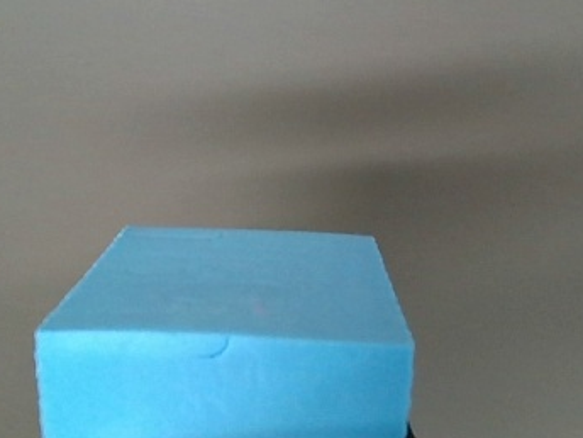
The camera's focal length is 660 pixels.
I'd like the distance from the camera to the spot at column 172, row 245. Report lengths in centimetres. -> The spot at column 172, row 245 sits about 14.9 cm away.
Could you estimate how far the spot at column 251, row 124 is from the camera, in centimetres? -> Estimated at 35.5 cm.
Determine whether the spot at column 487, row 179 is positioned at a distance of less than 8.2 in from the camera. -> no
